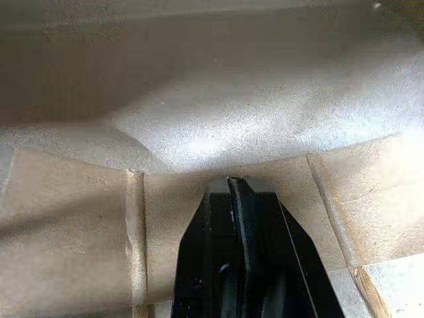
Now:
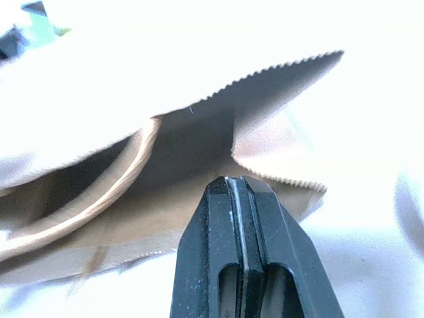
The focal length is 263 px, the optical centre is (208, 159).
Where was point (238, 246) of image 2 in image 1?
on the gripper
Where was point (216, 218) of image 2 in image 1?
moved
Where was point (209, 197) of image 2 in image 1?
on the gripper
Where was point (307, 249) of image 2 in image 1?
on the gripper
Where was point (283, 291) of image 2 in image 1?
on the gripper
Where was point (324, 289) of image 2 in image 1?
on the gripper
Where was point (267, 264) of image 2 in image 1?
on the gripper
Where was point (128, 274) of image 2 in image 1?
out of view
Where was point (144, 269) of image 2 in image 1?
out of view
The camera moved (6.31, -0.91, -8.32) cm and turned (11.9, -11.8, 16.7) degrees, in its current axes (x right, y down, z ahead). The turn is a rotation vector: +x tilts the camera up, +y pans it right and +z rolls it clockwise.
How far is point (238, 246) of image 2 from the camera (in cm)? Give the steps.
Same point in image 1: it moves with the camera, so can't triangulate
Depth by eye ≈ 6.1 cm
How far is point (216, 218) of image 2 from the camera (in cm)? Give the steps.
Same point in image 1: it moved, so can't triangulate
Depth by eye ≈ 6.5 cm
